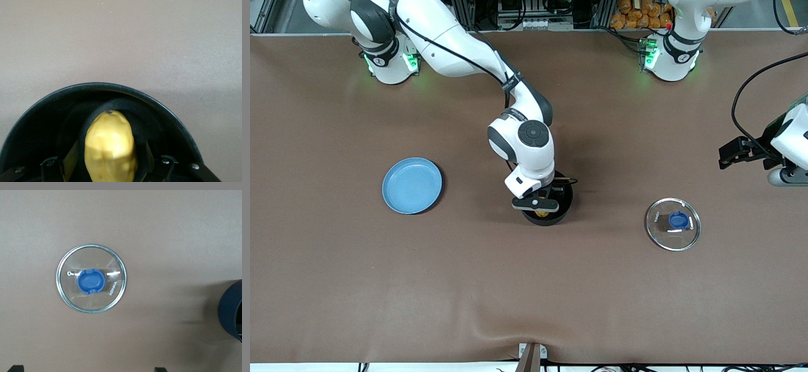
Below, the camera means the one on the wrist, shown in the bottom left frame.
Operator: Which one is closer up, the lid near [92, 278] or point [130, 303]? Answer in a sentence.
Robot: The nearer one is the lid near [92, 278].
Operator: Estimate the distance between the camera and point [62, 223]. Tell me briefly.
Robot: 20.9 in or so.
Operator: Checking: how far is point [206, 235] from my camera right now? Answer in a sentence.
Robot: Its depth is about 22.4 in.
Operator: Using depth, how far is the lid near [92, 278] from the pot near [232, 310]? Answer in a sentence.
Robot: I get 13.3 in.
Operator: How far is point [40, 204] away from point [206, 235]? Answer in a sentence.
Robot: It comes to 16.1 in.
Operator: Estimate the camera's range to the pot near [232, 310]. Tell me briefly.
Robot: 20.9 in from the camera.
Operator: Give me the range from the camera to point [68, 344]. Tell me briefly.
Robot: 22.3 in from the camera.
